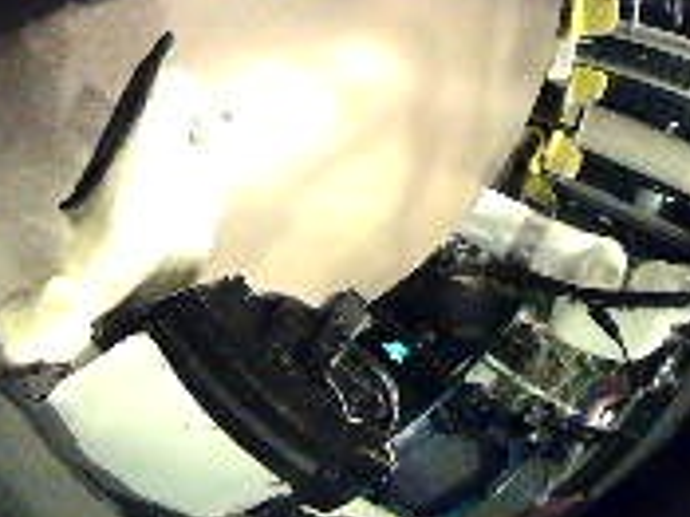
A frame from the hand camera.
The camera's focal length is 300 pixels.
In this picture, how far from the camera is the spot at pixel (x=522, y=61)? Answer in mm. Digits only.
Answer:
288
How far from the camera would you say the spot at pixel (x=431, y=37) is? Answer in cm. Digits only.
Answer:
15.0
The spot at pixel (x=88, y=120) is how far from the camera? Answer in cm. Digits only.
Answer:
7.1
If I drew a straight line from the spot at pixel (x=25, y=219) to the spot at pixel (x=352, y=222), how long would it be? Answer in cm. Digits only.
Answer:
18.5
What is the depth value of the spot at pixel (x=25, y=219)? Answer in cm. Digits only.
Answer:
8.2
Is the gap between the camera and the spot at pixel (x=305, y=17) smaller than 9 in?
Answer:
Yes
